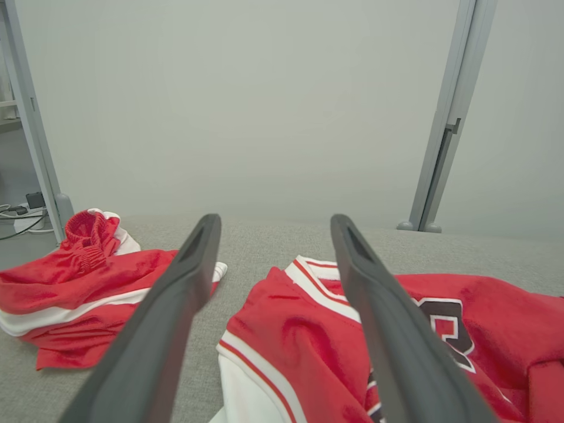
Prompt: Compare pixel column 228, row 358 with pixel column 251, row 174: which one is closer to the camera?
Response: pixel column 228, row 358

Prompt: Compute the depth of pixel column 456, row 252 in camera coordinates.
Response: 38.5 centimetres

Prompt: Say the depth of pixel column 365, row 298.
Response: 7.5 centimetres

